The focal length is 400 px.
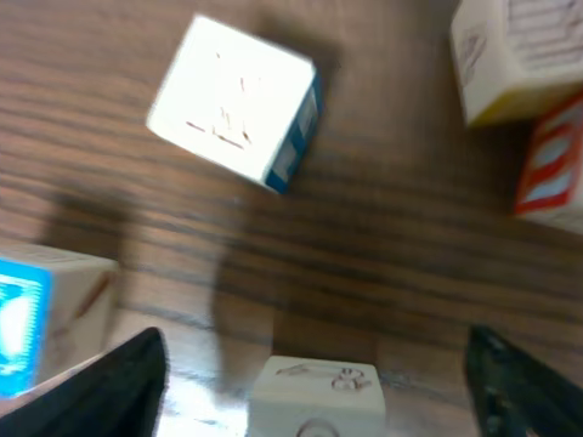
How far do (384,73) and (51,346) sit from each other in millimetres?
116

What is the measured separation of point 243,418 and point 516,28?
124mm

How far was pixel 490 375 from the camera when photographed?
82 mm

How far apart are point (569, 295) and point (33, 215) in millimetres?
163

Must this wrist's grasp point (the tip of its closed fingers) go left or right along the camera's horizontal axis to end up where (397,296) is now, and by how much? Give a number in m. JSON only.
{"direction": "right", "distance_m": 0.027}

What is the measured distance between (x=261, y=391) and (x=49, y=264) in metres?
0.062

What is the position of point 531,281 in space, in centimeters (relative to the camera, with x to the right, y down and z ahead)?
(6.8, 1.8, 10.8)

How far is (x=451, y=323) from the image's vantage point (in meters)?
0.111

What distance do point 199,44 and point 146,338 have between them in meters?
0.068

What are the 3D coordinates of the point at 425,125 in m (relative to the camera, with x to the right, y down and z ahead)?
(0.040, -0.027, 0.114)

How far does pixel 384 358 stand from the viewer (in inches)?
4.42

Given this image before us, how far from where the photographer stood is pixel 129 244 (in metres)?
0.123

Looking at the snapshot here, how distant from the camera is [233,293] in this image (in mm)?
118

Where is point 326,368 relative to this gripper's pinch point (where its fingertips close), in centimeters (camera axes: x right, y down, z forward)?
(0.5, 0.6, 1.0)

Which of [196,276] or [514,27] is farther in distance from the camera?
[196,276]

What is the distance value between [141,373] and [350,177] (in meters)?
0.073

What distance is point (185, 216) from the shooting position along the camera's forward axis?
0.121m

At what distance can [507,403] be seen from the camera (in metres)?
0.076

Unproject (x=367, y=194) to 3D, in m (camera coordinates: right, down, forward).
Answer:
(0.022, -0.007, 0.115)

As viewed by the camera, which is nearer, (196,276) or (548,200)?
(548,200)

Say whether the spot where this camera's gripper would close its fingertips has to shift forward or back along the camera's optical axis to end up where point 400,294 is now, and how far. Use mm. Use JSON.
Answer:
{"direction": "forward", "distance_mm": 18}

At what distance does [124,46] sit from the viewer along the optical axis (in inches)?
4.95

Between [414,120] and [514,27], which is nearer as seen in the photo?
[514,27]

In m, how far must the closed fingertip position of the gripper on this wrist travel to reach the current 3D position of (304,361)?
0.018

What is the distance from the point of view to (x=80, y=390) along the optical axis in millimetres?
66
